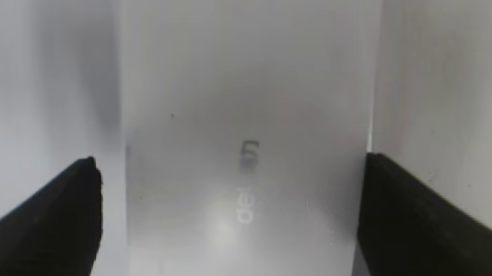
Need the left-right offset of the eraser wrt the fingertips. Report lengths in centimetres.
Right 0.5 cm.
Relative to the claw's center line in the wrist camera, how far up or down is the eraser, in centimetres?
Up 2.0 cm.
